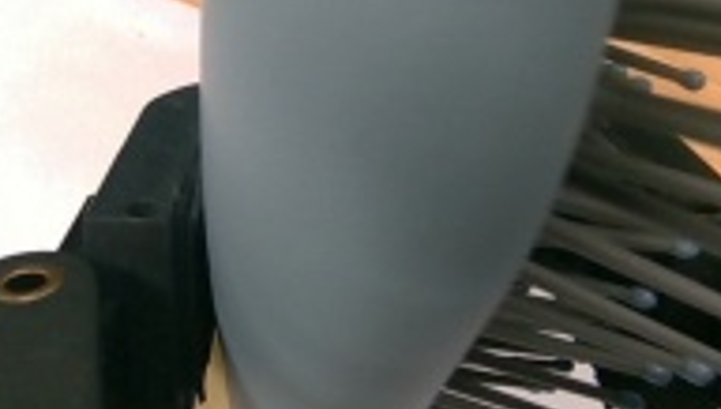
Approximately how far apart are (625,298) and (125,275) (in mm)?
48

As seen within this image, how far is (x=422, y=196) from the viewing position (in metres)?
0.058

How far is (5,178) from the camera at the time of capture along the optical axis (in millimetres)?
309

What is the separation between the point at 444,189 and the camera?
0.188 feet

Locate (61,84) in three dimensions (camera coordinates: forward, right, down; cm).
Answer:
(33.2, -12.5, -5.0)

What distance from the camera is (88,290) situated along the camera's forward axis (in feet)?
0.236

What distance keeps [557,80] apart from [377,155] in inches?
0.51

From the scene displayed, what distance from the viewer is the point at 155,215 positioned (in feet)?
0.258

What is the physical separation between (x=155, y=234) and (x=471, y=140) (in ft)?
0.119

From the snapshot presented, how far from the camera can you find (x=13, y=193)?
12.02 inches

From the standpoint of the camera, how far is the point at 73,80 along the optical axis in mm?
334

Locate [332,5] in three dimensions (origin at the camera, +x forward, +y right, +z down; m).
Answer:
(0.052, -0.002, -0.013)

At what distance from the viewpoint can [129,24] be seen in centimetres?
34.9

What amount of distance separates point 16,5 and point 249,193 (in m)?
0.340

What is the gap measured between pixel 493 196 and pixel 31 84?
31.6cm

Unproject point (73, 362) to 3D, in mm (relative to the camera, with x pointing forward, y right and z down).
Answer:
(64, -23, 12)

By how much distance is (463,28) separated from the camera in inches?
1.96
